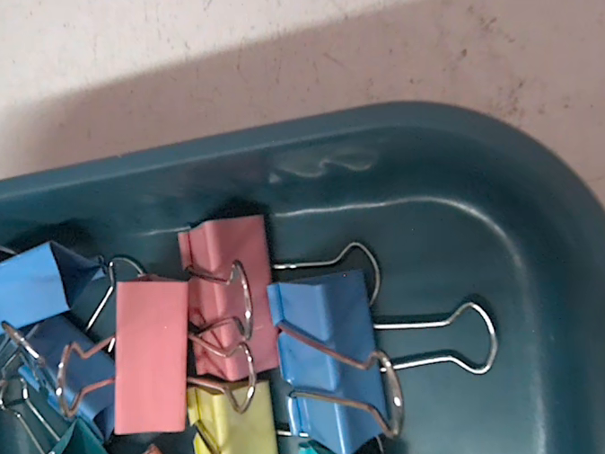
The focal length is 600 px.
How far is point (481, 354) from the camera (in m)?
0.19
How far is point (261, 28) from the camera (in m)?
0.22
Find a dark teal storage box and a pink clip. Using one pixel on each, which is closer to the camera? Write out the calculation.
Dark teal storage box: at (528, 447), depth ≈ 18.8 cm
Pink clip: at (223, 244), depth ≈ 20.8 cm
Compare the depths: 18.8 < 20.8
Answer: dark teal storage box
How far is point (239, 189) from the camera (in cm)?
19.7
